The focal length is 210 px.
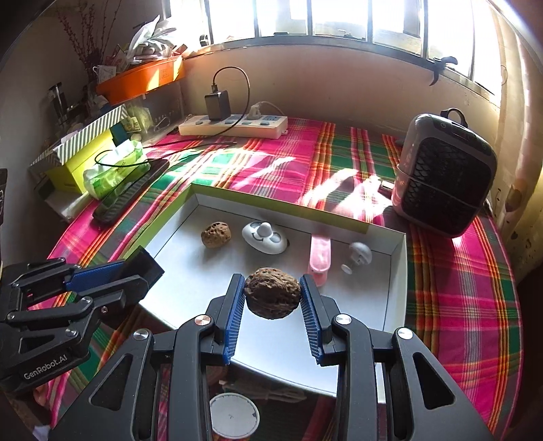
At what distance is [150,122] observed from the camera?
455 millimetres

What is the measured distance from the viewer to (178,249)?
21.1 cm

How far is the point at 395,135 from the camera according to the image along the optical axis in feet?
1.310

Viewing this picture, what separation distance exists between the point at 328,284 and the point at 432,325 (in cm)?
11.5

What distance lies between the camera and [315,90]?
42.2 cm

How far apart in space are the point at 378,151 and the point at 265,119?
23.8cm

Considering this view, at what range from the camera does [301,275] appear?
18.5 centimetres

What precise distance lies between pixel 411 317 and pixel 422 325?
1.5cm

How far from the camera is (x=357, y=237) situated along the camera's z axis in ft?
0.628

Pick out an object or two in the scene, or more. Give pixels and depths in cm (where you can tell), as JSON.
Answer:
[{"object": "small white knob", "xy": [358, 255], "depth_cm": 17.2}, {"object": "white lid", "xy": [234, 417]}, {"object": "shallow green-rimmed box", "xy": [397, 292], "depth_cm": 14.4}, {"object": "small heater", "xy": [445, 173], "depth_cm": 15.0}, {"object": "brown walnut", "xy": [216, 234], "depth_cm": 19.4}, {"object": "pink clip", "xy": [320, 253], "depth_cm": 17.2}]

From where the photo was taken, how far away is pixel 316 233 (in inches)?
8.27

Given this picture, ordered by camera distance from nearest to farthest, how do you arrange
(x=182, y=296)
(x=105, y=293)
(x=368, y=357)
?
(x=368, y=357) < (x=105, y=293) < (x=182, y=296)

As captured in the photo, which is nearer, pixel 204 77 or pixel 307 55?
pixel 307 55

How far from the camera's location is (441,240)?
0.197m

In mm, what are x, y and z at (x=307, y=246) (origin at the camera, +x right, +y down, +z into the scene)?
(38, 19, 204)

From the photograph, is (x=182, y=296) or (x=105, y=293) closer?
(x=105, y=293)

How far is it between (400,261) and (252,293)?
0.135 m

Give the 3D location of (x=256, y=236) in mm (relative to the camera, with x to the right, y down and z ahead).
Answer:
(-12, 8, 190)
